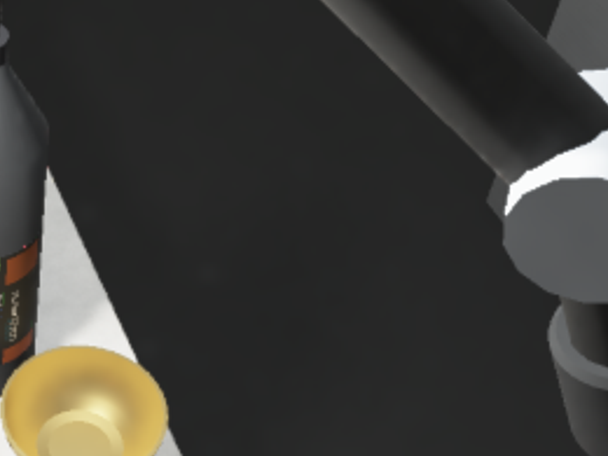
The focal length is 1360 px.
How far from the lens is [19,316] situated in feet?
3.145

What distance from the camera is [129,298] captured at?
6.550 feet

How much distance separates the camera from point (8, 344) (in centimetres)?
97.0

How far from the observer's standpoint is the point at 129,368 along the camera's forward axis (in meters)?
0.999

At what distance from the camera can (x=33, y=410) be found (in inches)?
38.97

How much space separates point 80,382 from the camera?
1009 mm

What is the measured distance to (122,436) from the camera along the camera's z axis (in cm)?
100.0
